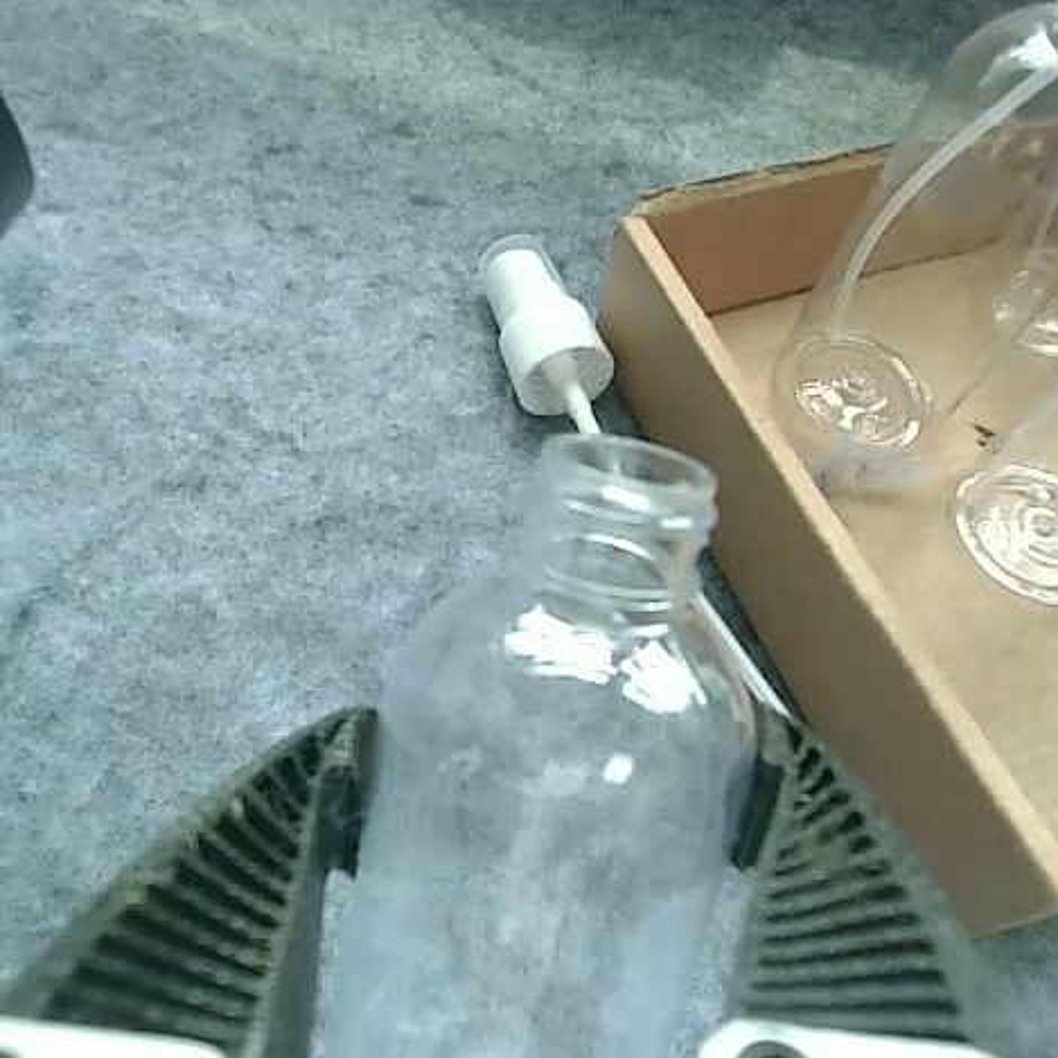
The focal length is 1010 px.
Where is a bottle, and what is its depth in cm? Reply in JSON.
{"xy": [562, 750], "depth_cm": 10.9}
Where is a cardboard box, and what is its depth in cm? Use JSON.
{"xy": [1018, 732], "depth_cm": 20.8}
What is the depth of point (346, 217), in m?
0.260
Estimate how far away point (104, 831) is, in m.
0.180
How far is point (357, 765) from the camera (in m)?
0.118
